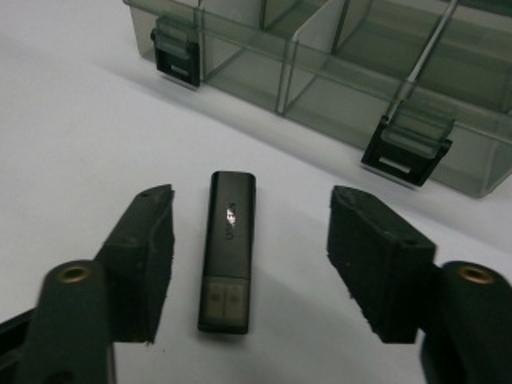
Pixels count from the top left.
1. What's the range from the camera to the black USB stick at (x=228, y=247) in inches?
4.7 inches.
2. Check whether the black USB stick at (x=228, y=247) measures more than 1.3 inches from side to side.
No.
